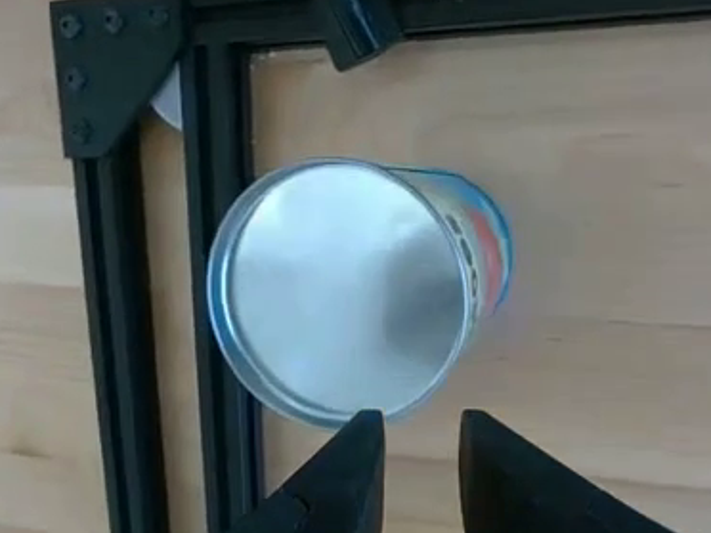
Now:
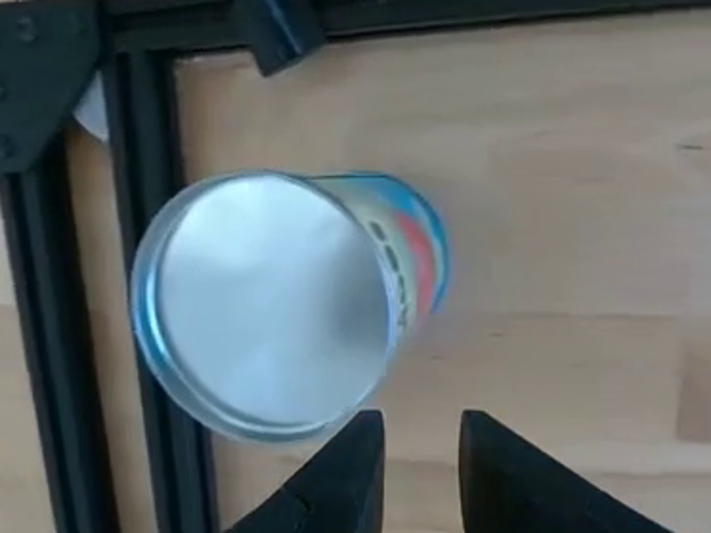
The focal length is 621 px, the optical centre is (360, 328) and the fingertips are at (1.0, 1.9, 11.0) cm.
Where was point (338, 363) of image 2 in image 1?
[406, 355]
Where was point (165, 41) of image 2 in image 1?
[243, 34]
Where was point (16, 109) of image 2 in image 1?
[95, 98]
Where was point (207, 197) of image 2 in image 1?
[288, 182]
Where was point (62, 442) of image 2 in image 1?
[118, 421]
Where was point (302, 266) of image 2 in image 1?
[374, 256]
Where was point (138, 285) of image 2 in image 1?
[212, 267]
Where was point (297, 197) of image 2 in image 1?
[376, 186]
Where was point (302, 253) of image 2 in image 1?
[375, 242]
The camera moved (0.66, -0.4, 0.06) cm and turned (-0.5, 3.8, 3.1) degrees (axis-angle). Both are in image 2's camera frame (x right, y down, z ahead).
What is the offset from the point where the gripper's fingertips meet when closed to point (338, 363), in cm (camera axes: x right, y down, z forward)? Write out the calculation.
Match in image 1: (406, 355)
Lens distortion: small
Corrected for the turn = (406, 355) rotated by (0.5, -3.8, -3.1) degrees = (366, 348)
Disparity in x = 366 - 338 = 28 px
Pixels from centre = 366 - 360 = 6 px
Depth = (focal length * move right - pixels from centre * move ahead) / disparity = (621 * 0.66 - 6 * 0.06) / 28 = (409.86 - 0.36) / 28 = 409.5 / 28 = 14.6 cm
Right of the camera = (x - centre x) * depth / focal length = (338 - 360) * 14.6 / 621 = -0.5 cm
Down from the camera = (y - centre y) * depth / focal length = (363 - 328) * 14.6 / 621 = 0.8 cm
From the fingertips = (right, down, depth) - fingertips = (-0.5, 0.8, 14.6) - (1.0, 1.9, 11.0) = (-1.5, -1.1, 3.6) cm
Between the fingers? no
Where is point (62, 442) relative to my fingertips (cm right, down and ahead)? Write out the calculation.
Match in image 1: (118, 421)
Lens distortion: small, but there's too little parallax to triangulate reliably
Depth by eye ~ 27.8 cm
Right of the camera ~ -13.5 cm
Down from the camera ~ 5.1 cm
From the fingertips = (right, down, depth) - fingertips = (-13.5, 5.1, 27.8) - (1.0, 1.9, 11.0) = (-14.5, 3.2, 16.8) cm
Between the fingers? no
